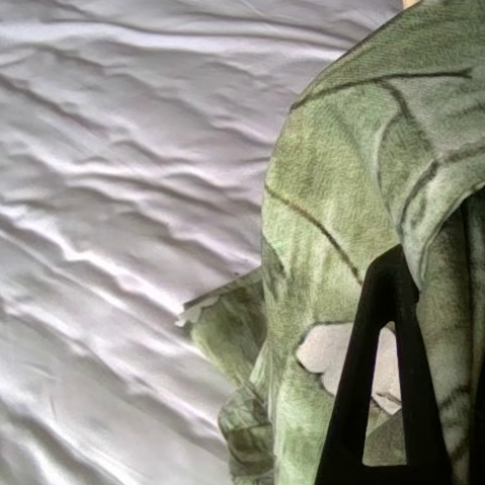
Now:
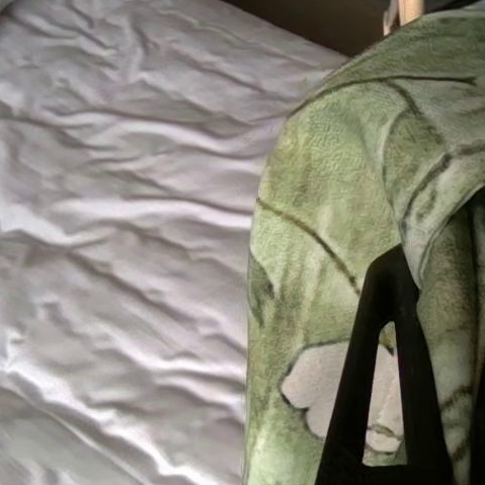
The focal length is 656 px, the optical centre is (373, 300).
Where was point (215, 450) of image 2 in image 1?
[118, 238]
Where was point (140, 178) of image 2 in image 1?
[60, 4]
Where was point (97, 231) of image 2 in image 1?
[17, 53]
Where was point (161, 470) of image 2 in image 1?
[67, 256]
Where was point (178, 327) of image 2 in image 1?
[89, 134]
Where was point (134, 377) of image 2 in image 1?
[46, 179]
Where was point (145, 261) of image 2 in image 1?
[61, 77]
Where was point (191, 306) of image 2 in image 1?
[103, 115]
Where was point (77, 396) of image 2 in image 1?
out of view
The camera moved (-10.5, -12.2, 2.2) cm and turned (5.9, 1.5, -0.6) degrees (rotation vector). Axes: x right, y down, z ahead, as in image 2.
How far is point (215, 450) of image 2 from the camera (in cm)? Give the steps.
Same point in image 1: (118, 238)
Lens distortion: small
Corrected for the turn = (118, 238) rotated by (-5.9, -1.5, 0.6) degrees = (100, 303)
Disparity in y = 303 - 450 = -147 px
Pixels from centre = 303 - 300 = 3 px
Depth = (focal length * move down - pixels from centre * move ahead) / disparity = (656 * (-12.2) - 3 * 2.2) / (-147) = (-8003.2 - 6.6) / (-147) = -8009.8 / (-147) = 54.5 cm
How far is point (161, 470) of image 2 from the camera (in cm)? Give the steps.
Same point in image 1: (67, 256)
Lens distortion: small
Corrected for the turn = (67, 256) rotated by (-5.9, -1.5, 0.6) degrees = (47, 320)
Disparity in y = 320 - 470 = -150 px
Pixels from centre = 320 - 300 = 20 px
Depth = (focal length * move down - pixels from centre * move ahead) / disparity = (656 * (-12.2) - 20 * 2.2) / (-150) = (-8003.2 - 44) / (-150) = -8047.2 / (-150) = 53.6 cm
